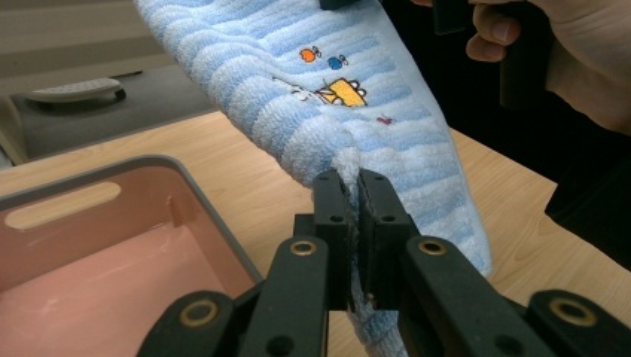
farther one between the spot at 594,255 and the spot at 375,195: The spot at 594,255
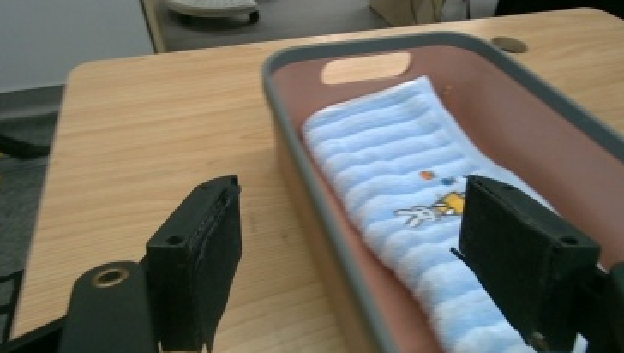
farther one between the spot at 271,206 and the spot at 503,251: The spot at 271,206
